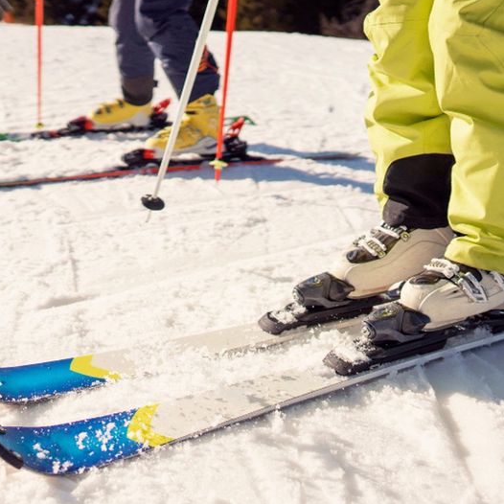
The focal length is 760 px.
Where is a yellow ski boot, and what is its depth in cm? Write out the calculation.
Position in the image: (191, 130)
Edges: (148, 157), (217, 112)
Span in pixels = √((217 - 148)² + (157 - 112)²) = 82 px
Actual span ≈ 30.4 cm
Distance from the camera = focal length · actual span / span in pixels = 760 · 30.4 / 82 = 281.8 cm
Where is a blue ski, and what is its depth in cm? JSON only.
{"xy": [289, 386], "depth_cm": 134.2}
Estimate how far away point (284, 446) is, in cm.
124.4
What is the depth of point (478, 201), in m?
1.39
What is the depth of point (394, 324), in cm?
141.4
